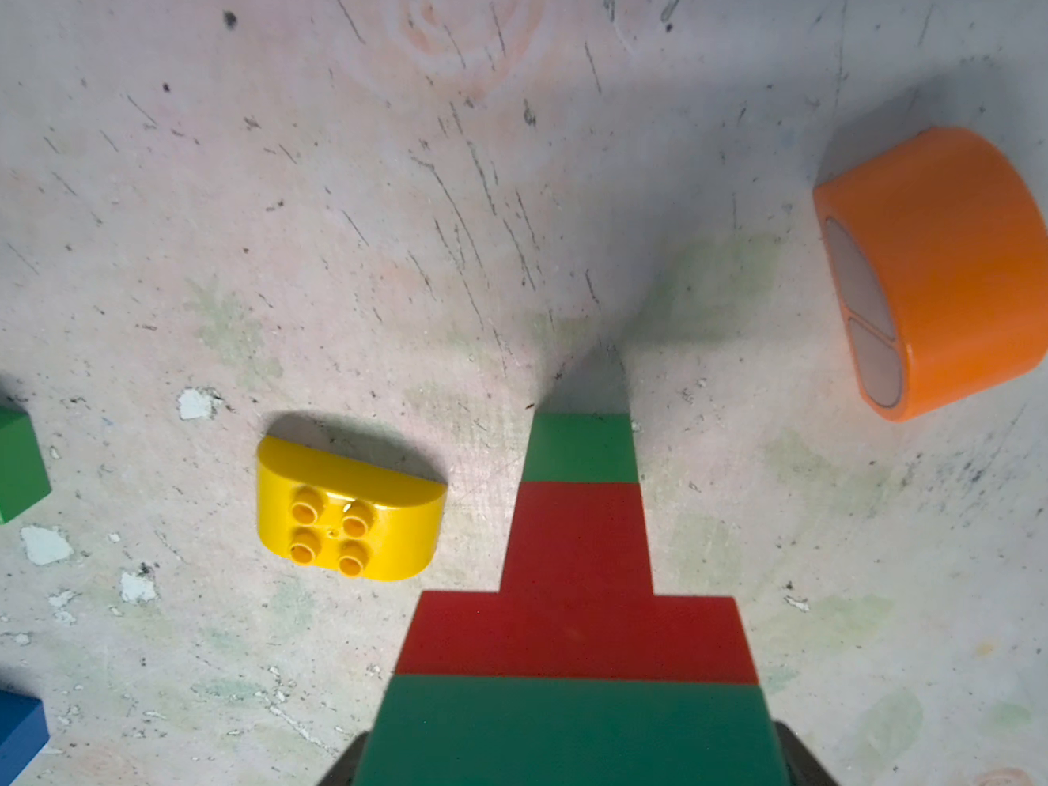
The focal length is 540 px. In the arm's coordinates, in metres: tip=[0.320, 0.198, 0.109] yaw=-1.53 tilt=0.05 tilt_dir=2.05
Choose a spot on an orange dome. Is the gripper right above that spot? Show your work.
Orange dome: at (941, 273)
Going straight down, the gripper lands at: (561, 748)
Gap right in the image ≈ 0.081 m
Gap up in the image ≈ 0.066 m
Image right, in the arm's axes = (cos(yaw), sin(yaw)) = (cos(-1.53), sin(-1.53)) = (0.041, -0.999)
Image up, in the arm's axes = (-sin(yaw), cos(yaw)) = (0.999, 0.041)
Move = gap right * image right + gap up * image up = 0.081 * (0.041, -0.999) + 0.066 * (0.999, 0.041) = (0.069, -0.078) m
Goal = tip + move = (0.320, 0.198) + (0.069, -0.078) = (0.389, 0.120) m
Length of the move = sqrt(0.069^2 + (-0.078)^2) = 0.104 m
Lined up (within 0.02 m)? 0.104 >= 0.02, so no
